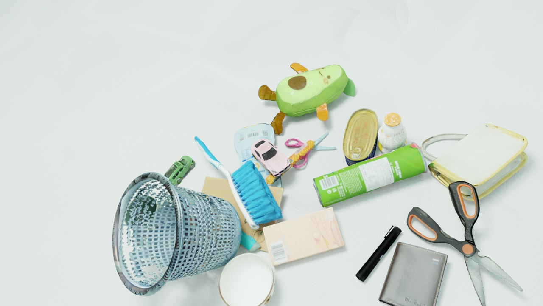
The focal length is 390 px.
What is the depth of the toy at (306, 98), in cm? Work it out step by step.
Edges: (271, 124), (355, 88)
Real span parallel to the image plane ~ 24.0 cm
Span in the image = sqrt((355 - 271)**2 + (124 - 88)**2) = 91 px
Depth = focal length * real span / span in the image = 390 * 24.0 / 91 = 102.9 cm
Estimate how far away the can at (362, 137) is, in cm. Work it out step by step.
Edges: (362, 108), (358, 162)
Real span parallel to the image plane ~ 12.7 cm
Span in the image = sqrt((362 - 358)**2 + (162 - 108)**2) = 54 px
Depth = focal length * real span / span in the image = 390 * 12.7 / 54 = 91.7 cm
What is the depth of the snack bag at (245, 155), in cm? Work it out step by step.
Edges: (262, 123), (271, 186)
Real span parallel to the image plane ~ 15.8 cm
Span in the image = sqrt((271 - 262)**2 + (186 - 123)**2) = 64 px
Depth = focal length * real span / span in the image = 390 * 15.8 / 64 = 96.3 cm
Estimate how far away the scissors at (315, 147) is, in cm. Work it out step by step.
Edges: (289, 160), (335, 147)
Real span parallel to the image plane ~ 11.9 cm
Span in the image = sqrt((335 - 289)**2 + (160 - 147)**2) = 48 px
Depth = focal length * real span / span in the image = 390 * 11.9 / 48 = 96.7 cm
